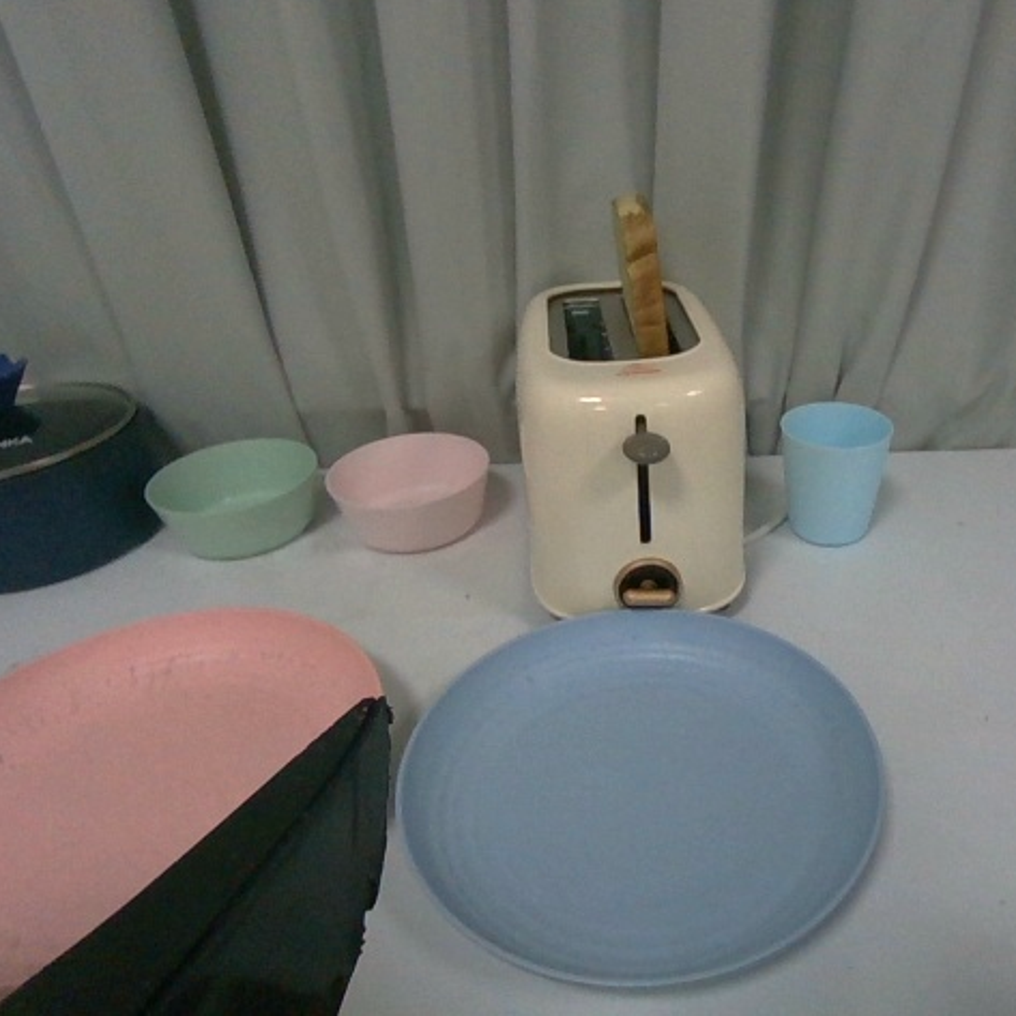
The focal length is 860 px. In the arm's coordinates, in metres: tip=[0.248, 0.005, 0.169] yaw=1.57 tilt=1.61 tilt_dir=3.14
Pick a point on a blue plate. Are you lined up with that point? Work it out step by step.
Blue plate: at (643, 791)
Going straight down, the gripper lands: below the image
Error right in the image ≈ -0.013 m
Error up in the image ≈ 0.226 m
Image right, in the arm's axes = (cos(yaw), sin(yaw)) = (cos(1.57), sin(1.57)) = (0.001, 1.000)
Image up, in the arm's axes = (-sin(yaw), cos(yaw)) = (-1.000, 0.001)
Move = error right * image right + error up * image up = -0.013 * (0.001, 1.000) + 0.226 * (-1.000, 0.001) = (-0.226, -0.013) m
Goal = tip + move = (0.248, 0.005) + (-0.226, -0.013) = (0.022, -0.008) m
Distance to move = sqrt((-0.226)^2 + (-0.013)^2) = 0.226 m
Lined up (within 0.02 m)? 0.226 >= 0.02, so no
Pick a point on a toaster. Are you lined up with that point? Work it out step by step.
Toaster: at (632, 441)
Going straight down, the gripper lands: below the image
Error right in the image ≈ -0.014 m
Error up in the image ≈ 0.330 m
Image right, in the arm's axes = (cos(yaw), sin(yaw)) = (cos(1.57), sin(1.57)) = (0.001, 1.000)
Image up, in the arm's axes = (-sin(yaw), cos(yaw)) = (-1.000, 0.001)
Move = error right * image right + error up * image up = -0.014 * (0.001, 1.000) + 0.330 * (-1.000, 0.001) = (-0.330, -0.014) m
Goal = tip + move = (0.248, 0.005) + (-0.330, -0.014) = (-0.082, -0.009) m
Distance to move = sqrt((-0.330)^2 + (-0.014)^2) = 0.330 m
Lined up (within 0.02 m)? 0.330 >= 0.02, so no
